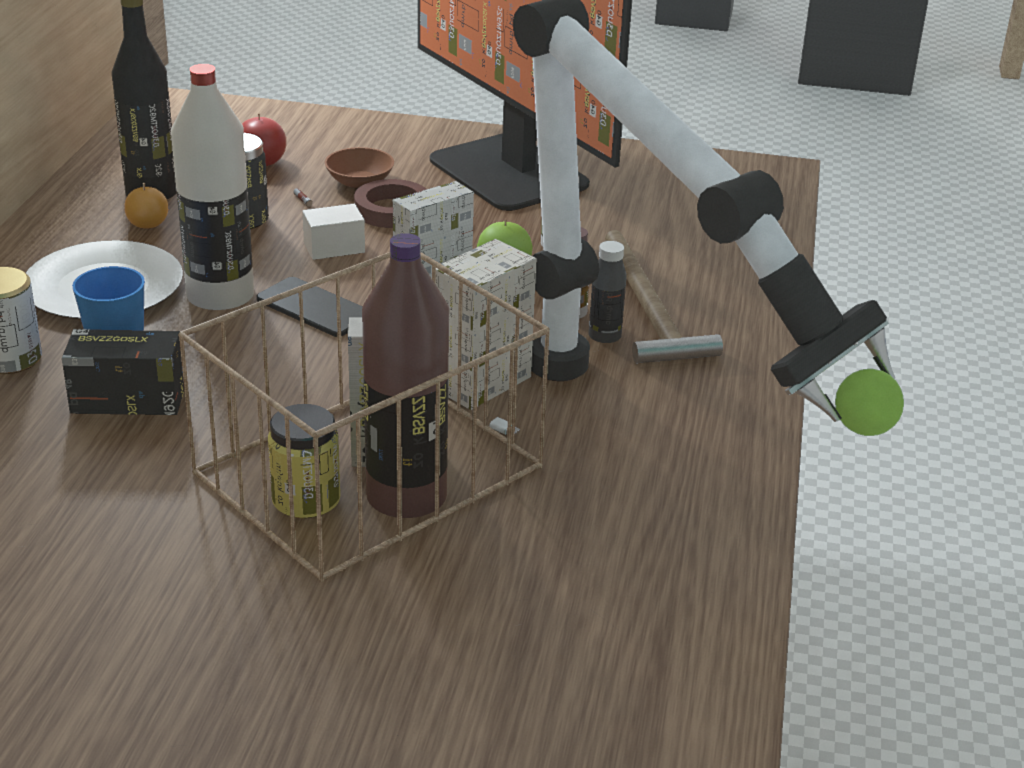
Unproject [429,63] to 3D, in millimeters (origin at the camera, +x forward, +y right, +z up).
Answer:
(4570, -243, 945)

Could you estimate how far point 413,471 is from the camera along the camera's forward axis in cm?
162.2

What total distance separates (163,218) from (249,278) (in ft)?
0.774

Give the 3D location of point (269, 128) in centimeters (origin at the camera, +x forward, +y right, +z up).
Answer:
(232.1, -36.3, 38.2)

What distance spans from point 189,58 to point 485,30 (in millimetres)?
2455

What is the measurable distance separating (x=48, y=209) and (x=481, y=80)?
0.665 metres

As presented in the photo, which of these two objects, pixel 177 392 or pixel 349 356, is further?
pixel 177 392

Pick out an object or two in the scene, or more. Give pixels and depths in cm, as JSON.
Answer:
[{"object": "bowl", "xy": [359, 165], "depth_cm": 235.3}, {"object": "hammer", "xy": [661, 319], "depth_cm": 197.2}]

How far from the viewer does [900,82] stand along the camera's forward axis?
14.648ft

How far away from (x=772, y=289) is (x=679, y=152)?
16.9 cm

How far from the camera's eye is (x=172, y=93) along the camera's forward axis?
2583 mm

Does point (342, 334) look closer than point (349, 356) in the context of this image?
No

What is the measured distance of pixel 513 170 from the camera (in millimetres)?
2356

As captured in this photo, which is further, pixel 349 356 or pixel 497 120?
pixel 497 120

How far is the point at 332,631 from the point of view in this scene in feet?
4.932

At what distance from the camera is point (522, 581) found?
5.166ft

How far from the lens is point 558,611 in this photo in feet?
5.047

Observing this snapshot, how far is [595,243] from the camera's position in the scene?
2189mm
